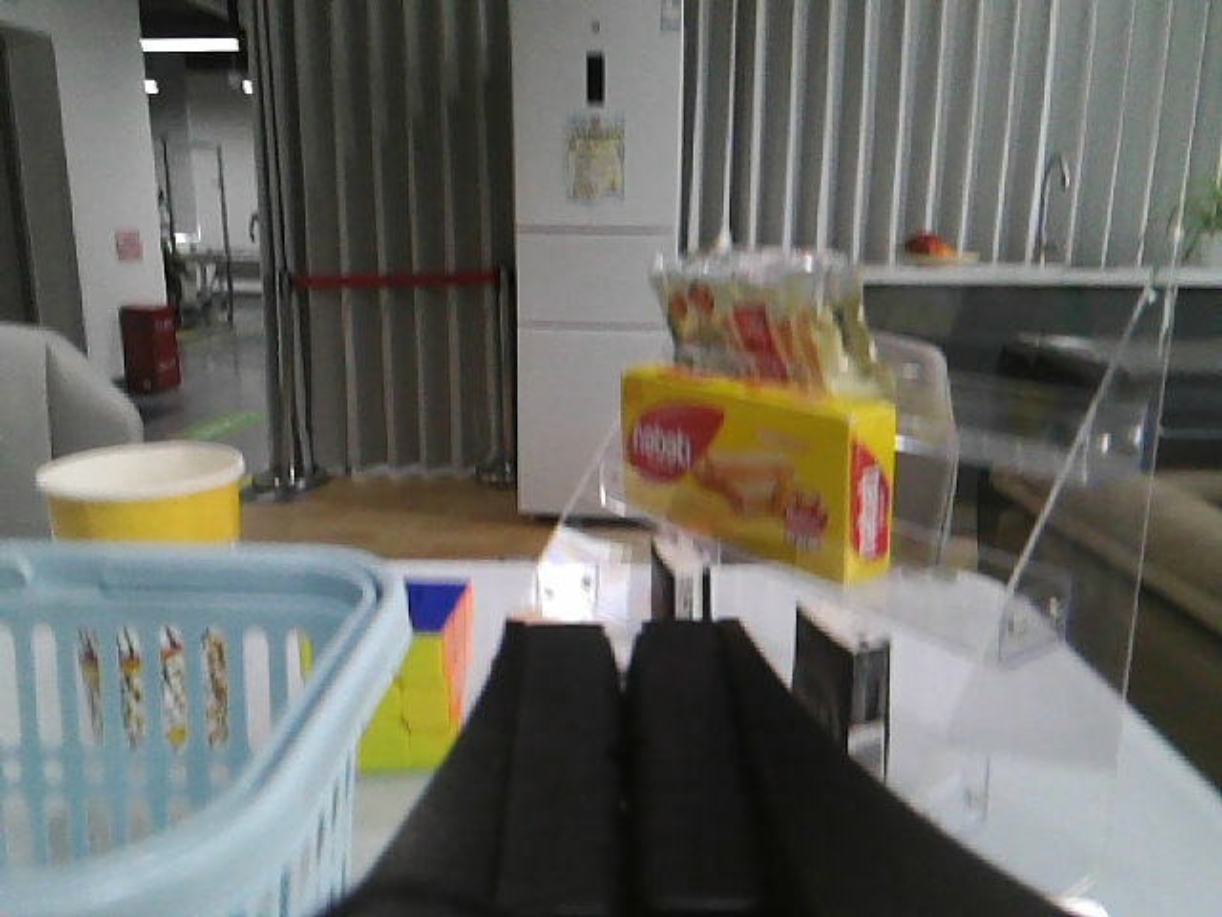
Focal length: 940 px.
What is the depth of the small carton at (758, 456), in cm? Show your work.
Actual size ≈ 9.7 cm
Endpoints: (743, 548), (770, 384)
Size in pixels = √((770 - 743)² + (548 - 384)²) = 166 px
Depth = focal length × actual size / size in pixels = 940 × 9.7 / 166 = 54.9 cm
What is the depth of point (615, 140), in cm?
326.7
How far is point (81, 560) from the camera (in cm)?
42.3
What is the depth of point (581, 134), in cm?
326.9
